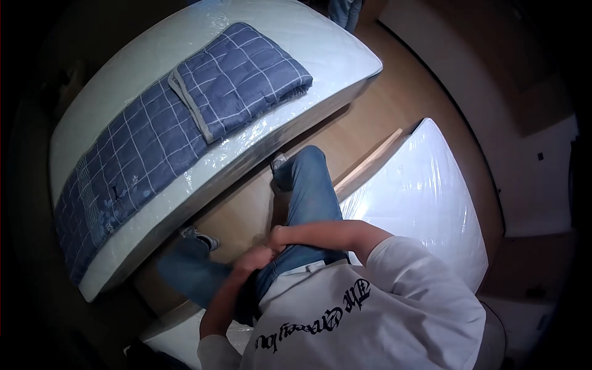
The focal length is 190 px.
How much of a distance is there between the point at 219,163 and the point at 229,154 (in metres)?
0.04

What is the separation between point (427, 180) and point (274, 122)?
2.071 ft

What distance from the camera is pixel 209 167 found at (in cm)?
54.5

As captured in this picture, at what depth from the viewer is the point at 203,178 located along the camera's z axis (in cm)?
53.8

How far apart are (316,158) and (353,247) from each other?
1.033 ft

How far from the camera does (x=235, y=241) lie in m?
0.93

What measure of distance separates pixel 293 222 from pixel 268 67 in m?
0.47

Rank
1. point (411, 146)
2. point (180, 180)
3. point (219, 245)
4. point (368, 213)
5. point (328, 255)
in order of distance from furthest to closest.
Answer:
point (219, 245) > point (411, 146) > point (368, 213) > point (180, 180) > point (328, 255)

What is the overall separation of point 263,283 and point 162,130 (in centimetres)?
56.6

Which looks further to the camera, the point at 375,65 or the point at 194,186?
the point at 375,65

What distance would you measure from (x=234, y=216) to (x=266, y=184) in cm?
24.7

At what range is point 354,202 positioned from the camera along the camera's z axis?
1.954 ft

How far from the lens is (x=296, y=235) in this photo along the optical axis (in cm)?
44.4

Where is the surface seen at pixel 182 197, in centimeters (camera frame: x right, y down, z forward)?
(-35.4, 4.2, 52.3)

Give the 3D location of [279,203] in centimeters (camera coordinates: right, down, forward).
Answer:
(-8.3, 10.6, 102.2)

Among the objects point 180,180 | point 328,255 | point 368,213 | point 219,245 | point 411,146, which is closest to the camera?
point 328,255

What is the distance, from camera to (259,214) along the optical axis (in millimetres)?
998

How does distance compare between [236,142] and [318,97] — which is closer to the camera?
[236,142]

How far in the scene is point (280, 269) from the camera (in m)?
0.43

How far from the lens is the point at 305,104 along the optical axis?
0.62 m

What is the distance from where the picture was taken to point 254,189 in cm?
101.3

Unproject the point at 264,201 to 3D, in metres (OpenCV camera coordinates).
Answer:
(-0.163, 0.094, 1.013)
